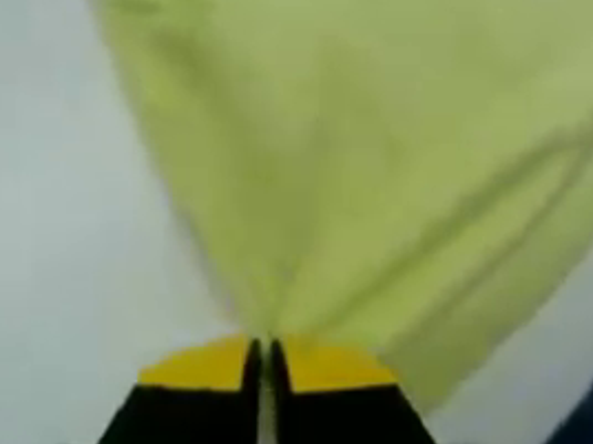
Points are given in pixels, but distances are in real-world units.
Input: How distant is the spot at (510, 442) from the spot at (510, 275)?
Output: 6.3 cm
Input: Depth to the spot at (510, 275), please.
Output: 15.9 cm
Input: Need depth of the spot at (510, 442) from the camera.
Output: 14.5 cm
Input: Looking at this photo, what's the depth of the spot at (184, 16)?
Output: 14.4 cm
